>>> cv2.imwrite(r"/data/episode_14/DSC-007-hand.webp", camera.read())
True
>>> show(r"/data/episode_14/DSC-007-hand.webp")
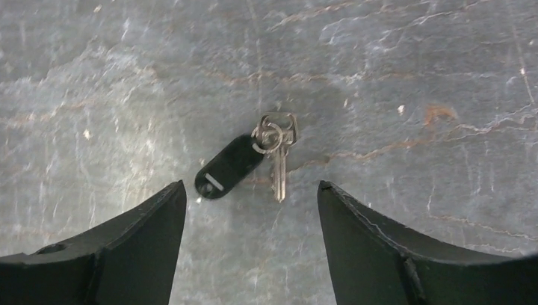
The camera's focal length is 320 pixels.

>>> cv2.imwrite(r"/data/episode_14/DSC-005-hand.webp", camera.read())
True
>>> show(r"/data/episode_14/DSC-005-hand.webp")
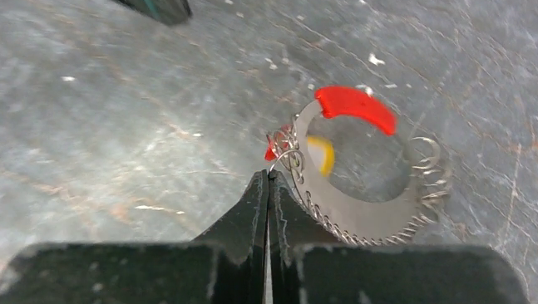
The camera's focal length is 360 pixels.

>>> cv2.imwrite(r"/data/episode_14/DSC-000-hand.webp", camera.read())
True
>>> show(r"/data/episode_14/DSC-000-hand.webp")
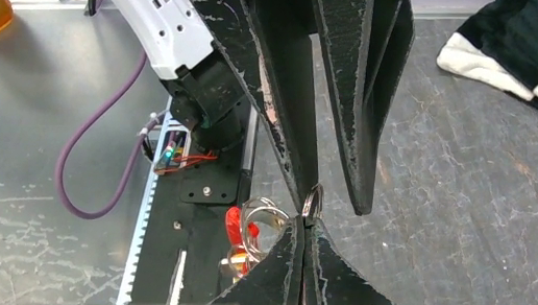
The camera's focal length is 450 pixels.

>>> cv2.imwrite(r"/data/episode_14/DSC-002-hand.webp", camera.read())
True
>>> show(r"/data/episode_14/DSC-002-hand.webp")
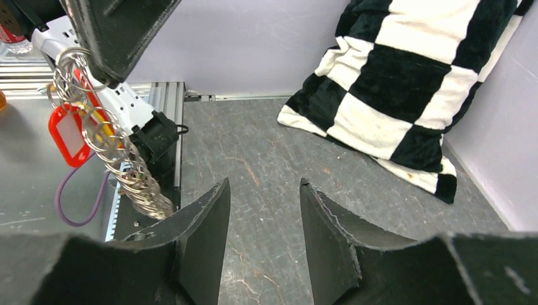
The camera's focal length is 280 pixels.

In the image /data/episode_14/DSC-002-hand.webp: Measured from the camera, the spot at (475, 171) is 27.1in away.
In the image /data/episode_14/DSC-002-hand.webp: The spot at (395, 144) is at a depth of 24.6in.
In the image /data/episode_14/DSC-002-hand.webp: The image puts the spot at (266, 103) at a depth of 30.6in.
